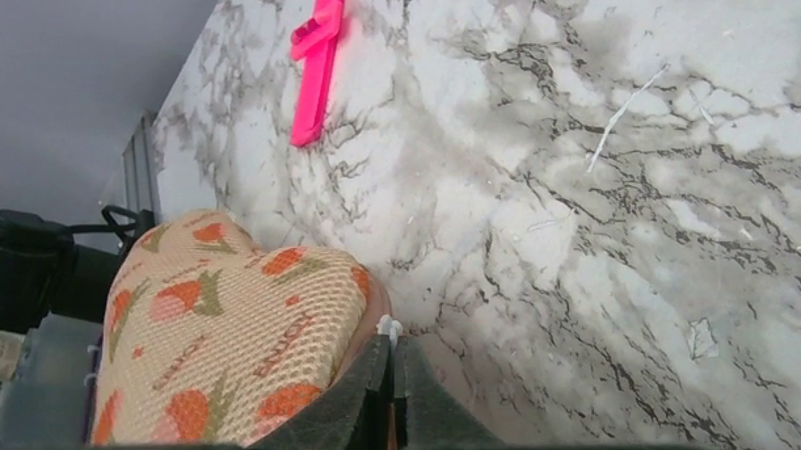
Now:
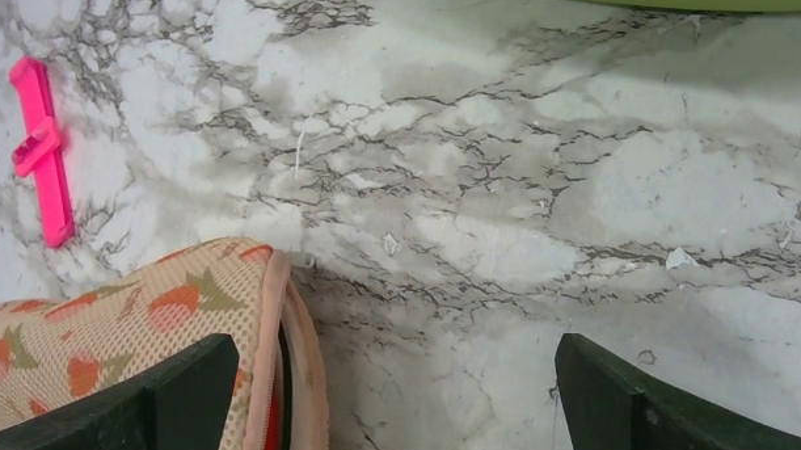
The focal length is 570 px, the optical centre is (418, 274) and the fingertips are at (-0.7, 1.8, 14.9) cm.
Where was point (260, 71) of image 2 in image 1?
[592, 0]
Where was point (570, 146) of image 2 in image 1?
out of view
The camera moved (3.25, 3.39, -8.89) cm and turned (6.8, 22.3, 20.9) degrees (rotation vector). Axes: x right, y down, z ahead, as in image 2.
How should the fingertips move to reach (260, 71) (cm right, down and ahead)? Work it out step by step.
Match in image 1: (592, 0)
Lens distortion: small, but the shift is too small to rely on once the turn is undone
Depth by eye: about 32.3 cm
Right of the camera = (x - centre x) * depth / focal length = (260 - 418) * 32.3 / 570 = -9.0 cm
Down from the camera = (y - centre y) * depth / focal length = (71 - 274) * 32.3 / 570 = -11.5 cm
From the fingertips = (right, down, depth) - fingertips = (-9.0, -11.5, 32.3) - (-0.7, 1.8, 14.9) = (-8.3, -13.3, 17.4) cm
Would closing now pinch that exact spot? no
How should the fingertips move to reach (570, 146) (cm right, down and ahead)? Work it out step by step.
Match in image 1: out of view, so can't triangulate
Depth by eye: about 22.9 cm
Right of the camera = (x - centre x) * depth / focal length = (570 - 418) * 22.9 / 570 = 6.1 cm
Down from the camera = (y - centre y) * depth / focal length = (146 - 274) * 22.9 / 570 = -5.1 cm
From the fingertips = (right, down, depth) - fingertips = (6.1, -5.1, 22.9) - (-0.7, 1.8, 14.9) = (6.8, -6.9, 8.0) cm
Would closing now pinch that exact spot? no
